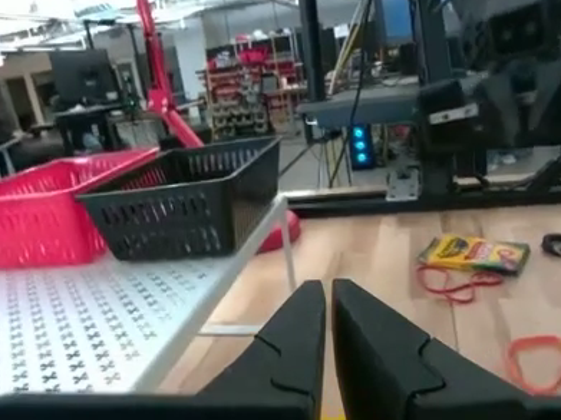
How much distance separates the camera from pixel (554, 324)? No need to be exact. around 0.40 m
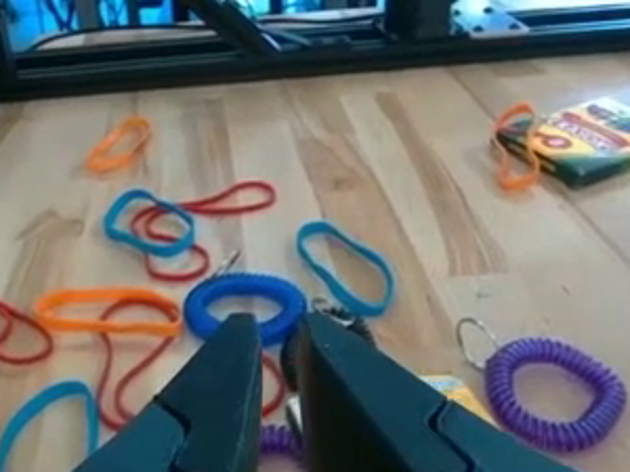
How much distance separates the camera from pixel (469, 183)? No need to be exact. around 0.42 m
